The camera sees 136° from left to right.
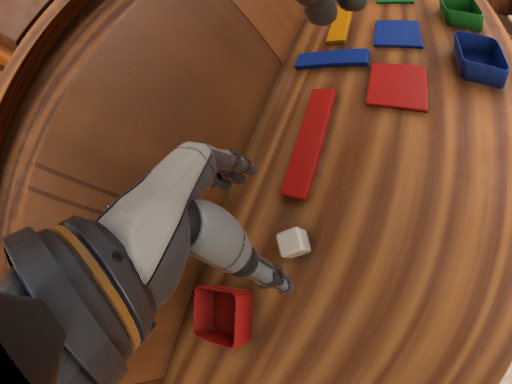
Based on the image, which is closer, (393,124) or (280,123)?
(393,124)

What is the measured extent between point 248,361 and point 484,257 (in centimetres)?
32.2

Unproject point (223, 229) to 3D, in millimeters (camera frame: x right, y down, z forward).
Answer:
(-16, 18, 101)

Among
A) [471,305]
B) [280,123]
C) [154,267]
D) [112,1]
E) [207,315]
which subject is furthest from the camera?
[112,1]

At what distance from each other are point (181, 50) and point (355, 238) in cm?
31.5

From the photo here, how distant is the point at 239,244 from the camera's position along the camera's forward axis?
109 mm

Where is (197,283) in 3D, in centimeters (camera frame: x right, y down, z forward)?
(-9.9, 15.5, 33.4)

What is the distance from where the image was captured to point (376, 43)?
0.874ft

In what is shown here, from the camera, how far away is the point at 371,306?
0.187 metres

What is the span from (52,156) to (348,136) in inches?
13.83

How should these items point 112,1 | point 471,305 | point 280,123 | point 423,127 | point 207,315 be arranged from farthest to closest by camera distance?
point 112,1 → point 280,123 → point 207,315 → point 423,127 → point 471,305

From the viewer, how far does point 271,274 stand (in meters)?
0.140

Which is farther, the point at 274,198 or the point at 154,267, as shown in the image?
the point at 274,198

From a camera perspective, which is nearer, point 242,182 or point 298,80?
point 242,182

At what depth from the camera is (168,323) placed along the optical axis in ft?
0.988

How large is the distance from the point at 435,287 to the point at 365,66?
1.064 ft

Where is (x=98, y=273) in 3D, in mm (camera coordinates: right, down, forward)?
(-46, 24, 48)

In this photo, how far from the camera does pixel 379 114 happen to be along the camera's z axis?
9.69 inches

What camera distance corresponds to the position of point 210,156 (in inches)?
5.17

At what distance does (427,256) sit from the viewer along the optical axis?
6.65 inches

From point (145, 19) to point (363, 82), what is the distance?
0.314m

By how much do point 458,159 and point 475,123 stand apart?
6.4 centimetres

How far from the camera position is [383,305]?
0.589ft
